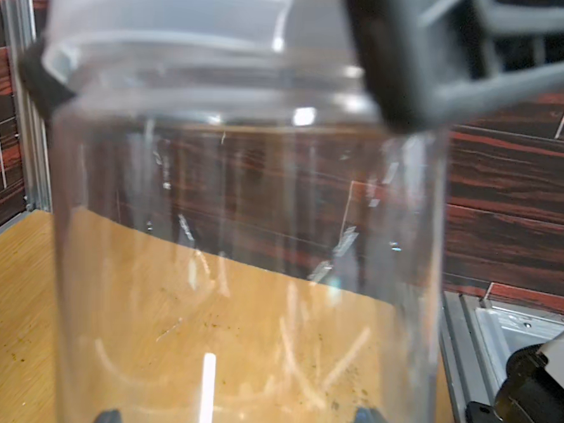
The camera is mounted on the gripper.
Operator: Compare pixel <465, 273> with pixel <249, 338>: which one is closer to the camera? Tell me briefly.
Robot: Pixel <249, 338> is nearer the lens.
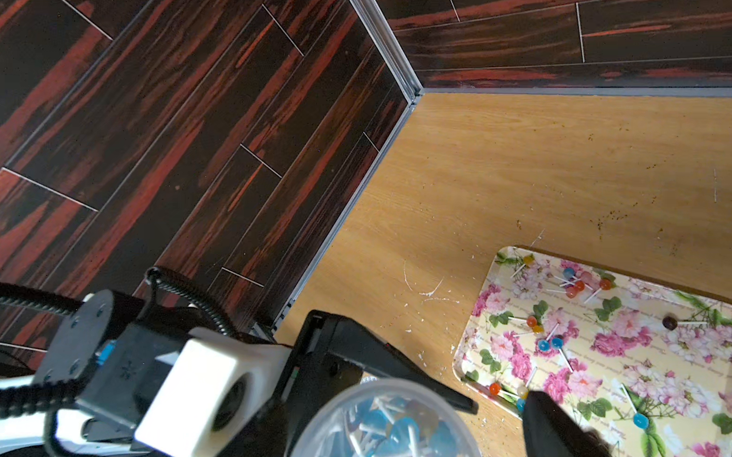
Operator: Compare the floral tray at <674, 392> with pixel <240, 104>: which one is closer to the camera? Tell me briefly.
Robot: The floral tray at <674, 392> is nearer the lens.
